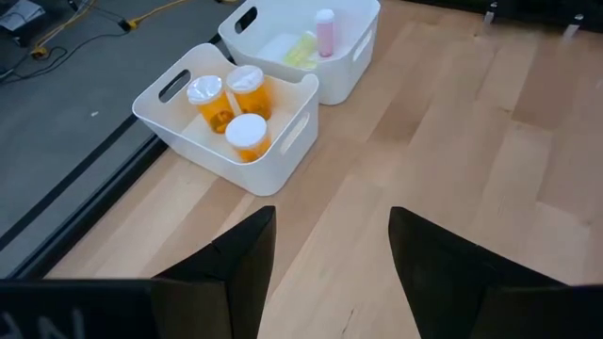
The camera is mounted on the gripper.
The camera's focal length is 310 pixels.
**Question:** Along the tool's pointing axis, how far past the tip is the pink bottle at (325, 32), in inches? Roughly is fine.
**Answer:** 15

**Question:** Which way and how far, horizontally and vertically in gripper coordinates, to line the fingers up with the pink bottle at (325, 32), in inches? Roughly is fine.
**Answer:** right by 1, up by 4

